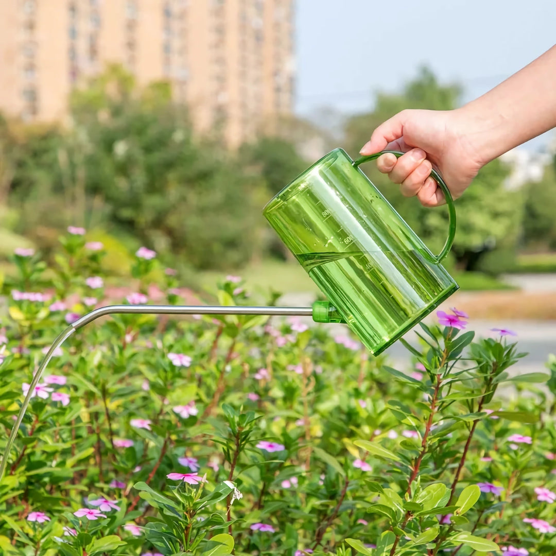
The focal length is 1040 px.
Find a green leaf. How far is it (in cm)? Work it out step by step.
Position in the image: (473, 542)
Edge pixels: (450, 537), (499, 549)
Span in pixels = √((499 − 450)² + (549 − 537)²) = 50 px
True span ≈ 4.4 cm
Depth = focal length × true span / span in pixels = 1040 × 4.4 / 50 = 91.5 cm
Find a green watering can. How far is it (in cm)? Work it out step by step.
Position in the image: (360, 248)
Edge pixels: (300, 175), (418, 320)
Span in pixels = √((418 − 300)² + (320 − 175)²) = 187 px
True span ≈ 16.9 cm
Depth = focal length × true span / span in pixels = 1040 × 16.9 / 187 = 94.0 cm
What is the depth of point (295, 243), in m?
0.954
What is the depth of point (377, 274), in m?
0.922
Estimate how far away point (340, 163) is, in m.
0.950
